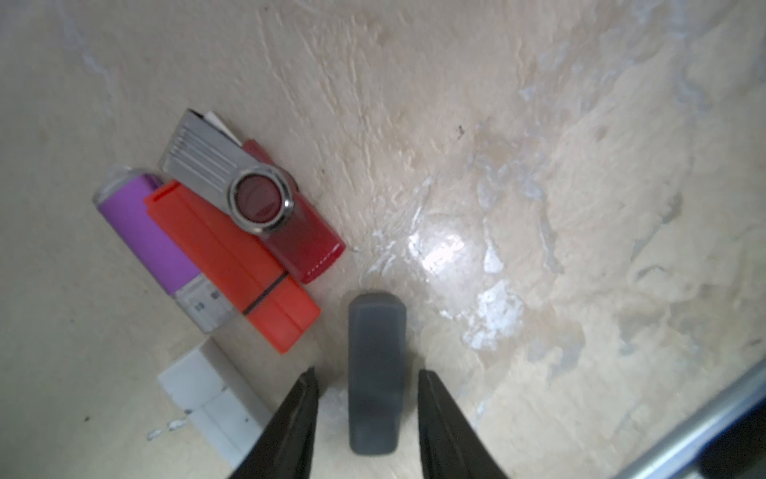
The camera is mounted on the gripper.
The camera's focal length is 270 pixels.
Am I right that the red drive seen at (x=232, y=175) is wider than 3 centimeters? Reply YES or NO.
NO
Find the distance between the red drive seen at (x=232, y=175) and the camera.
2.9 inches
